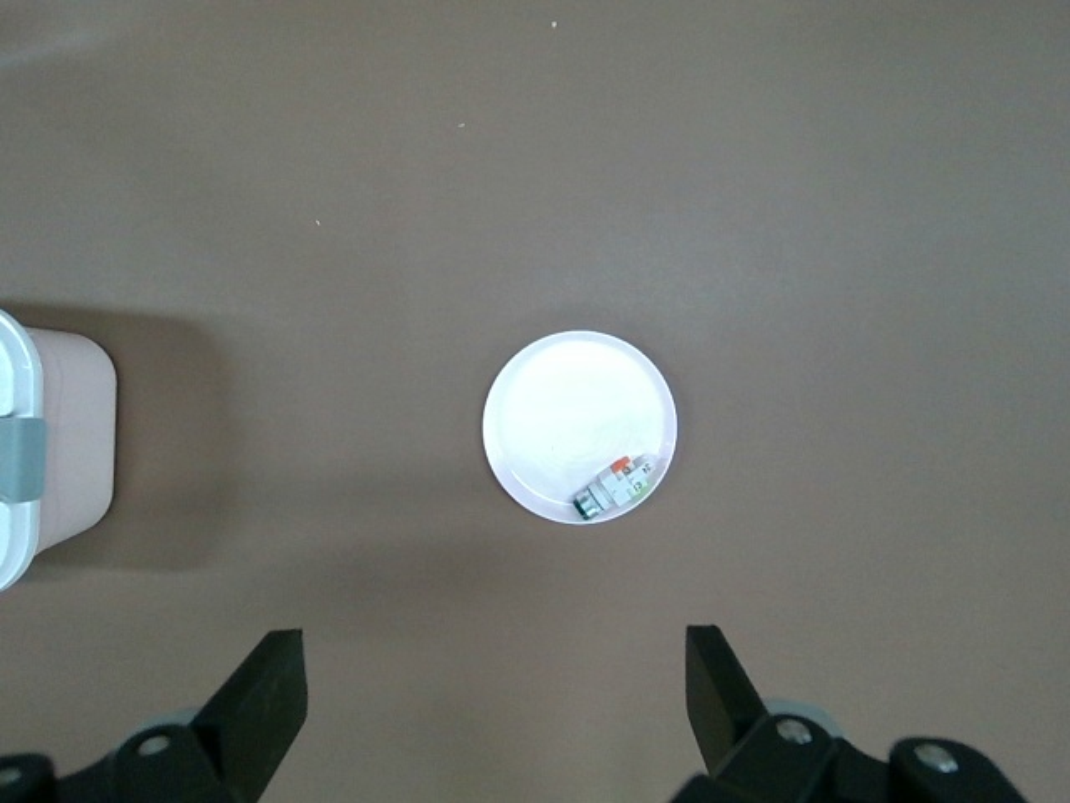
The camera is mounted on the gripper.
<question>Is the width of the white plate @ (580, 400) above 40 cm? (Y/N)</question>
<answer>N</answer>
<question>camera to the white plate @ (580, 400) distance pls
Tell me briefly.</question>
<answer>From where the picture was taken, the white plate @ (580, 400) is about 62.8 cm away.</answer>
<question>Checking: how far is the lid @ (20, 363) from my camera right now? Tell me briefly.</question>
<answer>The range from the camera to the lid @ (20, 363) is 48.7 cm.</answer>
